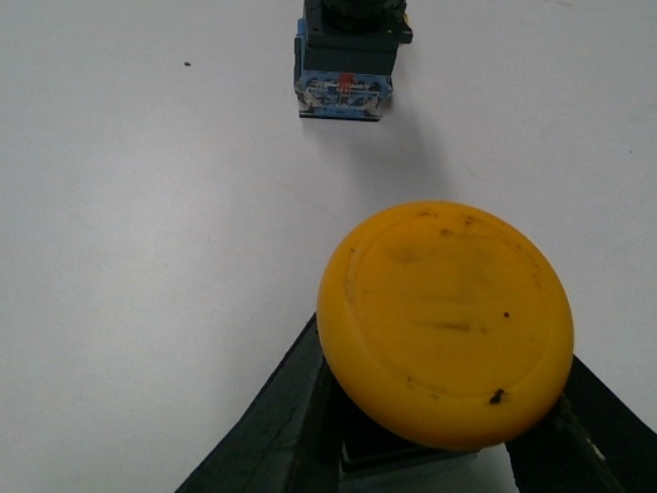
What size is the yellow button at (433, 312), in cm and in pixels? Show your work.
True size ≈ 3.6 cm
Edge pixels: (352, 231), (539, 418)
Size in the image = √((539 − 352)² + (418 − 231)²) = 264 px
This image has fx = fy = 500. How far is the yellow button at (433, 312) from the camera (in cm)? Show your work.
Distance = focal length × true size ÷ size in the image = 500 × 3.6 ÷ 264 = 6.8 cm
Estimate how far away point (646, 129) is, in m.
0.23
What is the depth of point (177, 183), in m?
0.16
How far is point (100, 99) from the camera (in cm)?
17.9
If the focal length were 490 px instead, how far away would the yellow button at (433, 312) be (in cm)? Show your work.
Distance = focal length × true size ÷ size in the image = 490 × 3.6 ÷ 264 = 6.7 cm
